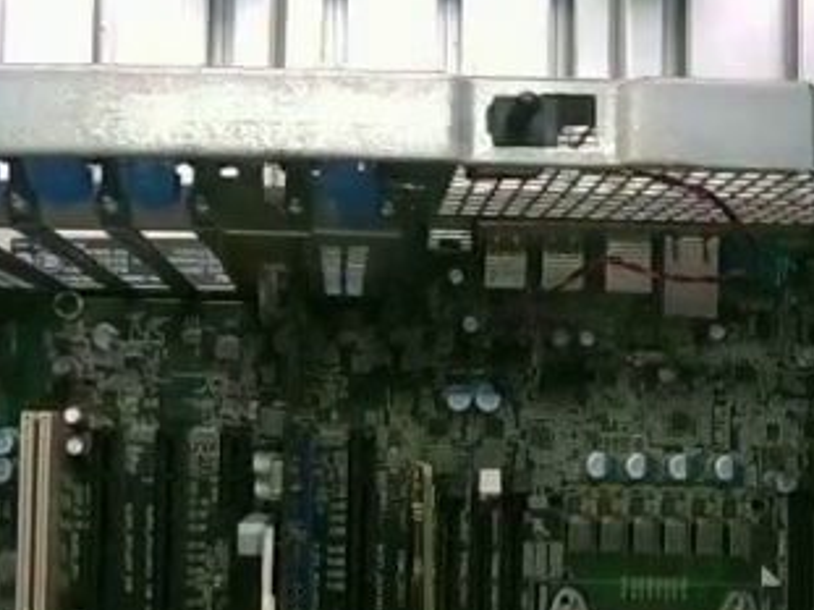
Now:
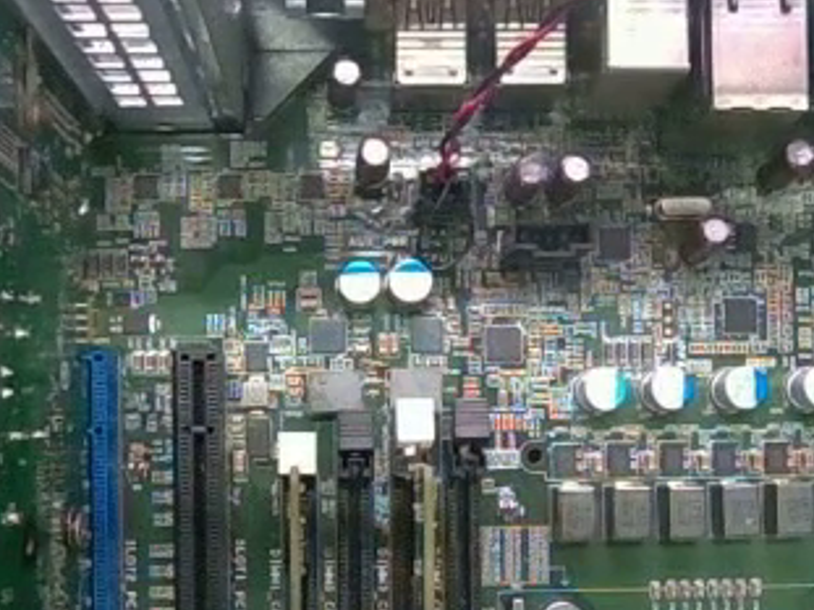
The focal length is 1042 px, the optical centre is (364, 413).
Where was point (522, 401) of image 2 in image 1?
[549, 469]
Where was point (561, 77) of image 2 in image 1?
[579, 288]
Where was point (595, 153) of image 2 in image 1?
[597, 323]
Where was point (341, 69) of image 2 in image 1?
[452, 273]
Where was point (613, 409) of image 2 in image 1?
[603, 476]
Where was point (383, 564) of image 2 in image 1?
[465, 562]
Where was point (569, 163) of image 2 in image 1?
[582, 335]
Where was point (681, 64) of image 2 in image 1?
[647, 291]
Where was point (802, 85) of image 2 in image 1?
[713, 303]
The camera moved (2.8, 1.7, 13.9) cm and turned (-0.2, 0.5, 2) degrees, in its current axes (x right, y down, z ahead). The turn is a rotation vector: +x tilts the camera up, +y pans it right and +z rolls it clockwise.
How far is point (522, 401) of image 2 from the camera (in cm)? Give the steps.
Same point in image 1: (549, 469)
Lens distortion: small
With the camera's turn undone = (549, 469) rotated by (0.2, -0.5, -2) degrees = (541, 459)
Disparity in y = 459 - 401 = 58 px
Pixels from centre = 459 - 413 = 46 px
Depth = (focal length · move down - pixels from centre · move ahead) / disparity = (1042 · 1.7 - 46 · 13.9) / 58 = (1771.4 - 639.4) / 58 = 1132 / 58 = 19.5 cm
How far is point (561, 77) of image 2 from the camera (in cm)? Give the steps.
Same point in image 1: (579, 288)
Lens distortion: small
With the camera's turn undone = (579, 288) rotated by (0.2, -0.5, -2) degrees = (565, 277)
Disparity in y = 277 - 77 = 200 px
Pixels from centre = 277 - 413 = -136 px
Depth = (focal length · move down - pixels from centre · move ahead) / disparity = (1042 · 1.7 - (-136) · 13.9) / 200 = (1771.4 - (-1890.4)) / 200 = 3661.8 / 200 = 18.3 cm
